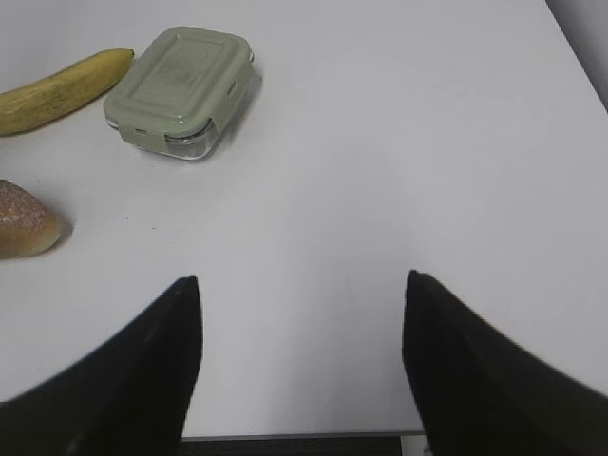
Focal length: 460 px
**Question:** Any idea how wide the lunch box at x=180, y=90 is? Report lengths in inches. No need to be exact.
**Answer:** 4

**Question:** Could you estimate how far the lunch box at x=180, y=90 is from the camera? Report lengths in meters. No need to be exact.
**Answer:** 0.42

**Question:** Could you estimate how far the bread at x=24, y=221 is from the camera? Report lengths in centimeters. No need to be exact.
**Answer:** 36

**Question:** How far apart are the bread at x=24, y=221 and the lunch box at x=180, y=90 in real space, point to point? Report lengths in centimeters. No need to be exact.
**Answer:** 17

